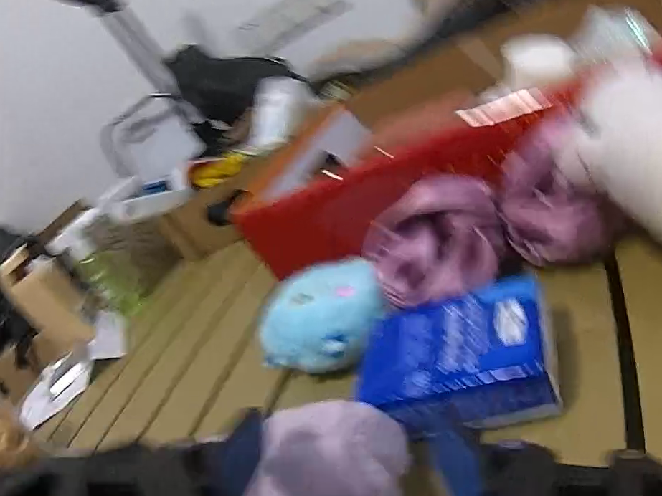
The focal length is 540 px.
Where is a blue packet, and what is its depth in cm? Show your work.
Position in the image: (474, 358)
Opposite edges: (356, 385), (551, 341)
Apparent size = √((551 - 356)² + (385 - 341)²) = 200 px
Physical size ≈ 7.3 cm
Distance = focal length × physical size / apparent size = 540 × 7.3 / 200 = 19.7 cm
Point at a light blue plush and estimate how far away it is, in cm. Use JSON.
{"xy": [318, 319], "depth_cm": 24.5}
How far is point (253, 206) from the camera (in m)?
0.321
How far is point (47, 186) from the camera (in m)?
1.426
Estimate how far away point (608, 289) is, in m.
0.207
